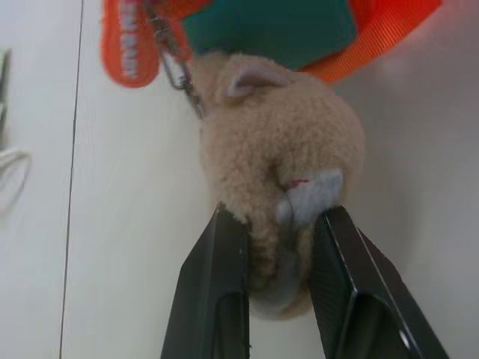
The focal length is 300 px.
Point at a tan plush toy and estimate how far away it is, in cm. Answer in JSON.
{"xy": [283, 142], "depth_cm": 7.3}
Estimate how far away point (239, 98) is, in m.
0.080
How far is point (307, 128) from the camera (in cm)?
7.4
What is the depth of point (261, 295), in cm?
7.6
